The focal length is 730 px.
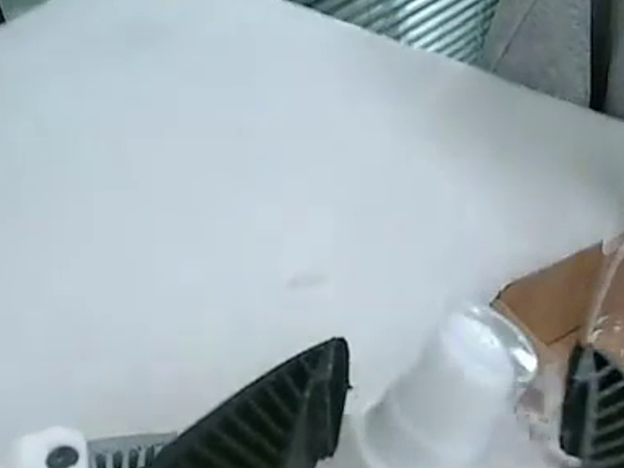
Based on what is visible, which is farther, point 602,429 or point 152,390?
point 152,390

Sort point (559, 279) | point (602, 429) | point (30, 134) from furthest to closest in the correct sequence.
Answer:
1. point (30, 134)
2. point (559, 279)
3. point (602, 429)

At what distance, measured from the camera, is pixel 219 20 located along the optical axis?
63.0 centimetres

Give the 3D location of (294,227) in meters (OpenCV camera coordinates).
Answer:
(-0.010, -0.004, 0.433)

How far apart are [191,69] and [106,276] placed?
220 mm

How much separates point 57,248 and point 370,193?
182mm

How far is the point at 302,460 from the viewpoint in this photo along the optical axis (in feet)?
0.368

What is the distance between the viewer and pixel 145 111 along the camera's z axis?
530 millimetres

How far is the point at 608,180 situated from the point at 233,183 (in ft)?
0.788

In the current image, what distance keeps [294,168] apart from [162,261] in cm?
10.7

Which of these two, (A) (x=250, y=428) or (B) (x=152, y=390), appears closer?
(A) (x=250, y=428)

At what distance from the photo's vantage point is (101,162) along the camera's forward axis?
1.597 feet

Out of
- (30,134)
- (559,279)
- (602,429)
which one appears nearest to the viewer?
(602,429)

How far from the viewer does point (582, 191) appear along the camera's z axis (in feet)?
1.491

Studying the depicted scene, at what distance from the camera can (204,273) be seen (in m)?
0.407

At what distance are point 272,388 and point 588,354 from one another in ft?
0.173

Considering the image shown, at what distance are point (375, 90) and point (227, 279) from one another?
0.210m

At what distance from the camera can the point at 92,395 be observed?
352mm

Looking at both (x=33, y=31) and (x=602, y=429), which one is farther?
(x=33, y=31)

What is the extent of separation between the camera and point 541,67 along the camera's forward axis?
52.8 centimetres

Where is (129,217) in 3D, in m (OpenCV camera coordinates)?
(-0.105, -0.009, 0.445)

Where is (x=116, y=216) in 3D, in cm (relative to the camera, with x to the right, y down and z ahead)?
(-11.3, -1.0, 44.6)

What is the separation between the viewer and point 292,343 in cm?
37.0
